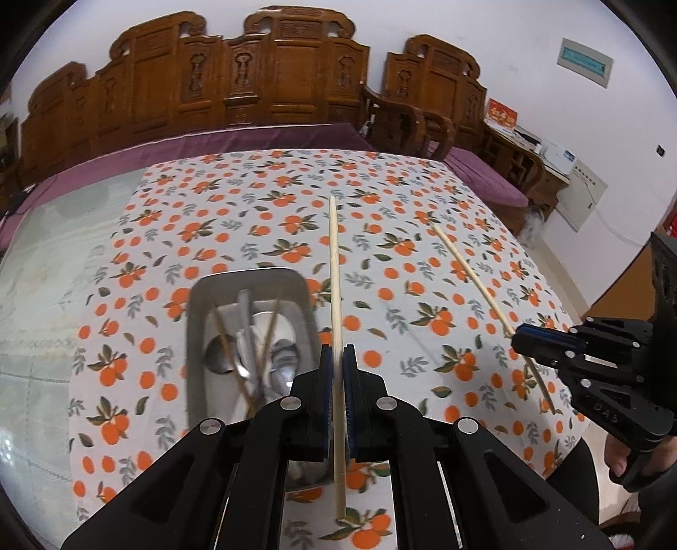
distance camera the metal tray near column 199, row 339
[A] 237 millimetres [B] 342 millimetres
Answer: A
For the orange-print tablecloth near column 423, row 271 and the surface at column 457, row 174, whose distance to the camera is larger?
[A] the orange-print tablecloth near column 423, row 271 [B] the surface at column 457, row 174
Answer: B
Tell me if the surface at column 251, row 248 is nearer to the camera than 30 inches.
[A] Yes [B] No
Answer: A
